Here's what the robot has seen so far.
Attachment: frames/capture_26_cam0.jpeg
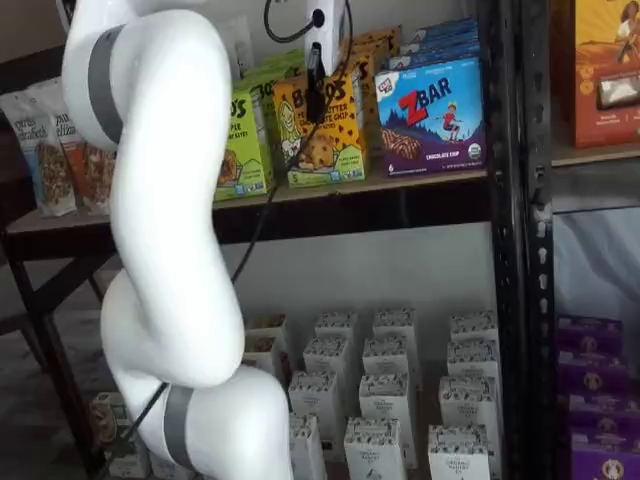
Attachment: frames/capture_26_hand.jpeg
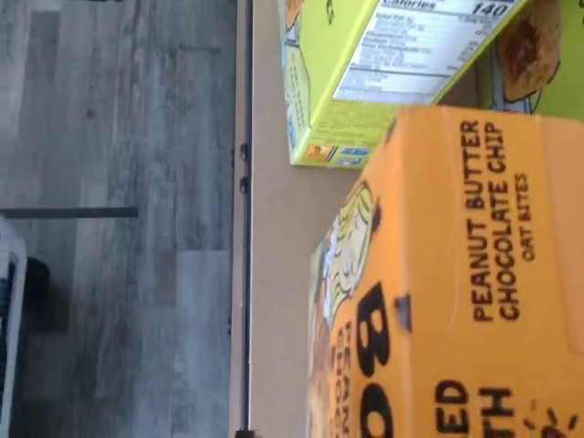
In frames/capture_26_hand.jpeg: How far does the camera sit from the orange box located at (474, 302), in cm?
11.9cm
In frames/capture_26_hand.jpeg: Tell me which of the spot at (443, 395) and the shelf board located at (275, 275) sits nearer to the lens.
the spot at (443, 395)
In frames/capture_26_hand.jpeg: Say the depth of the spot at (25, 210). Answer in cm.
98.0cm
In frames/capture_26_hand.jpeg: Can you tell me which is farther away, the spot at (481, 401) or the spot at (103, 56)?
the spot at (103, 56)
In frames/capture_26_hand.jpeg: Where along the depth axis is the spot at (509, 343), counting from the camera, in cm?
11.7cm
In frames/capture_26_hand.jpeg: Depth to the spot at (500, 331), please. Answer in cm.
11.8cm
